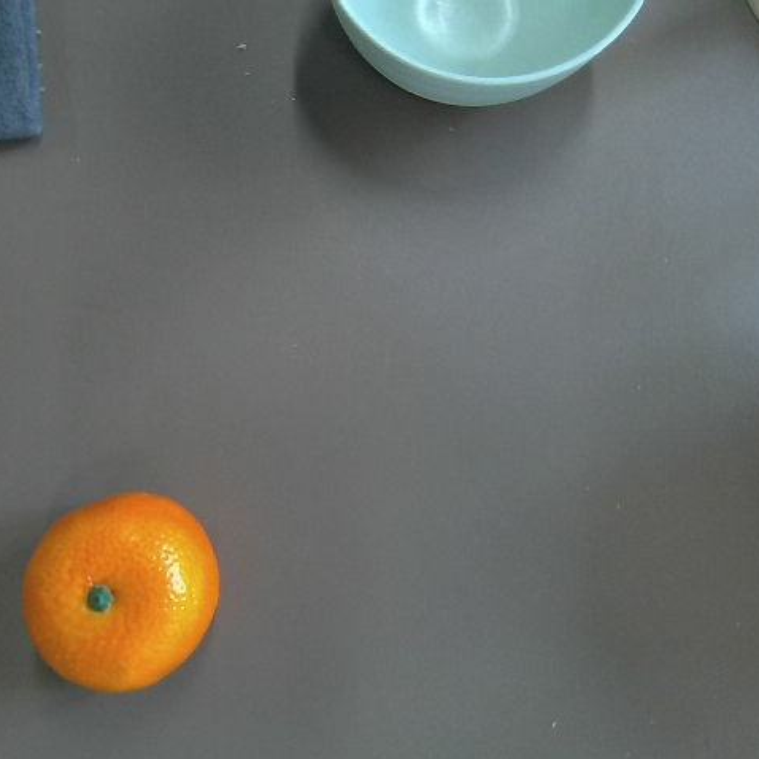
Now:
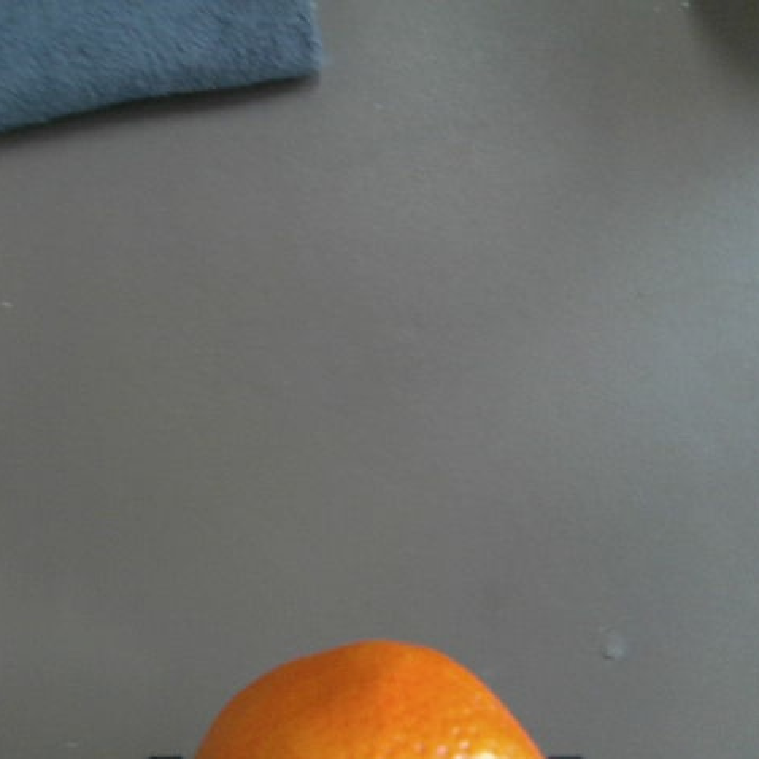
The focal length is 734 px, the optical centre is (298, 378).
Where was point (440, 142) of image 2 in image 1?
[118, 187]
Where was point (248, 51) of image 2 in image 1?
out of view
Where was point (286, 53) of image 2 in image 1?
[10, 124]
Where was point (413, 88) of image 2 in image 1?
[104, 148]
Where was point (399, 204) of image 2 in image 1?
[85, 229]
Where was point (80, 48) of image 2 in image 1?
out of view
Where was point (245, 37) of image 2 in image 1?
out of view
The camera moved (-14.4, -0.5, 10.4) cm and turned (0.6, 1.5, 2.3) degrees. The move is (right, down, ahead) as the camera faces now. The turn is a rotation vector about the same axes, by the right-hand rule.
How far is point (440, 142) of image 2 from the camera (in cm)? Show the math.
Same point in image 1: (118, 187)
Lens distortion: small
Without the rotation = (118, 187) rotated by (-0.6, -1.5, -2.3) degrees = (91, 202)
Parallax in x = 91 - 440 = -349 px
Pixels from centre = 91 - 298 = -207 px
Depth = (focal length * move right - pixels from centre * move ahead) / parallax = (734 * (-14.4) - (-207) * 10.4) / (-349) = (-10569.6 - (-2152.8)) / (-349) = -8416.8 / (-349) = 24.1 cm
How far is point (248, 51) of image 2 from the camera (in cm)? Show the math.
Same point in image 1: out of view, so can't triangulate
Depth by eye: about 23.7 cm
